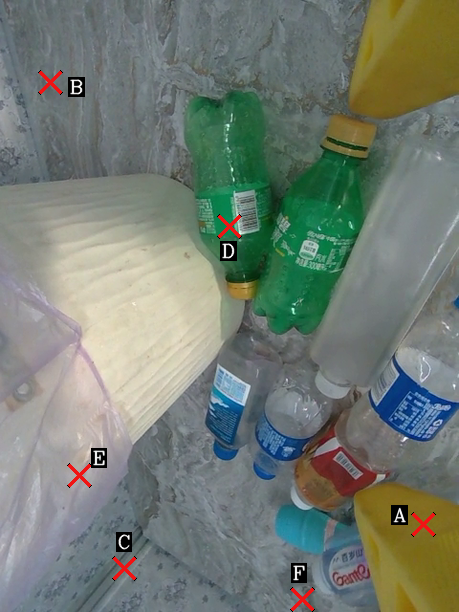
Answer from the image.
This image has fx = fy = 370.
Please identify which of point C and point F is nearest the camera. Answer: Point F, it seems.
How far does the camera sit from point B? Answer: 16.0 inches from the camera.
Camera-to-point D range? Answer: Roughly 11.2 inches.
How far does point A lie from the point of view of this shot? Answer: Point A sits about 3.1 inches away.
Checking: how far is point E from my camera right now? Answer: It's 7.9 inches away.
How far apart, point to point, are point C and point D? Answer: Best guess: 31.0 inches.
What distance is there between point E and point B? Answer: Roughly 16.3 inches.
